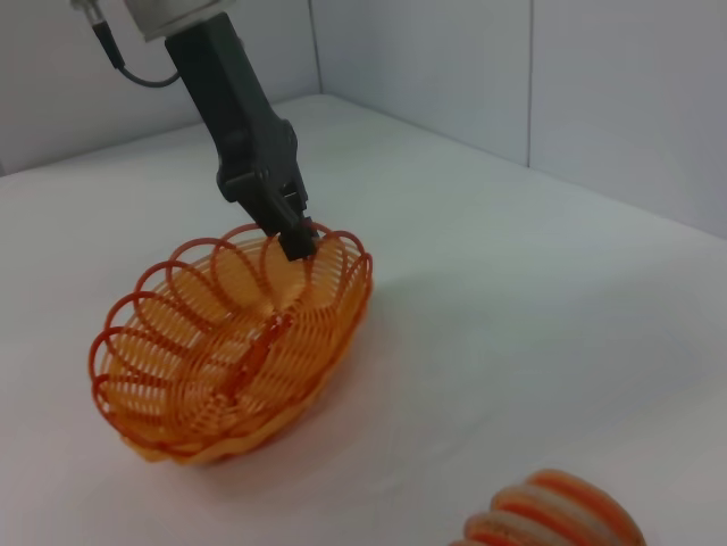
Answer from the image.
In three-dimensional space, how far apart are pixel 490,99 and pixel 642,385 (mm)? 372 millimeters
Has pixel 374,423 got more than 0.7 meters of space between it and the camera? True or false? False
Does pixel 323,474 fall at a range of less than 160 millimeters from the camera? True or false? False
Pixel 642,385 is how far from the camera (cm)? 34.3 centimeters
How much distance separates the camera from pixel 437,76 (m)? 0.702 meters
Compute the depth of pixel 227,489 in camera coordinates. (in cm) 31.6 centimeters
